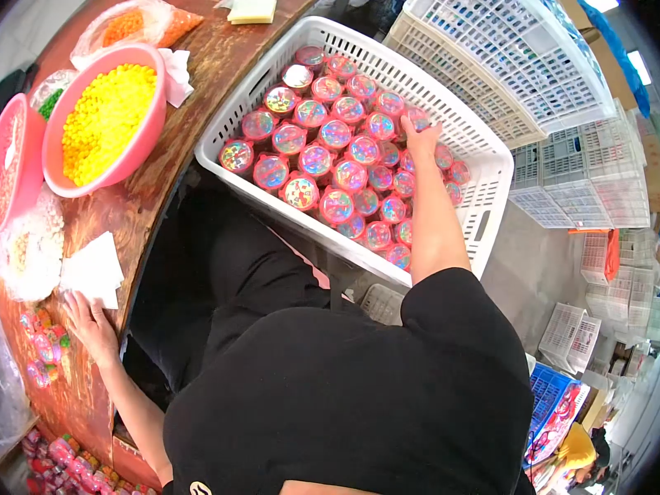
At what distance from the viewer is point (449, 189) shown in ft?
2.062

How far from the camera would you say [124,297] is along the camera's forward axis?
30.7cm

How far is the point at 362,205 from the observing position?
0.589 metres

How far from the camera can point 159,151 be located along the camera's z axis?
31.5 centimetres

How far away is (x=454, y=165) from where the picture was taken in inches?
24.70

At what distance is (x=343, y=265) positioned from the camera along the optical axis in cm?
105.2

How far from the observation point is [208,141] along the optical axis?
0.368 m

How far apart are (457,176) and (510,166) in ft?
0.552

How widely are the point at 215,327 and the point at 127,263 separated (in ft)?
0.593

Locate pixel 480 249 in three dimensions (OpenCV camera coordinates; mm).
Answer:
(336, 4, 494)

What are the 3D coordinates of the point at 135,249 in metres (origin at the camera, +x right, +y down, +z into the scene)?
(-0.301, 0.002, 0.311)

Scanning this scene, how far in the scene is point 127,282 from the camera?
0.307m

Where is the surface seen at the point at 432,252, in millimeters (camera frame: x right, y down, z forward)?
(156, 7, 364)

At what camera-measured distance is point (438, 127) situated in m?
0.497
